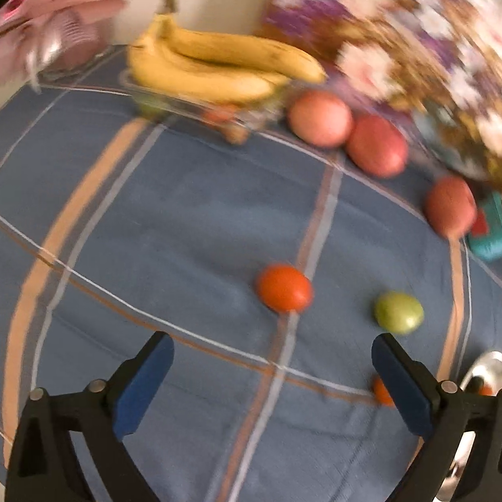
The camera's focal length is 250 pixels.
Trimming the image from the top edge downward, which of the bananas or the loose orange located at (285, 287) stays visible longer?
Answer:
The loose orange.
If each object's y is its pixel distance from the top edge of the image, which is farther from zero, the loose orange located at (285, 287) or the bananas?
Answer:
The loose orange.
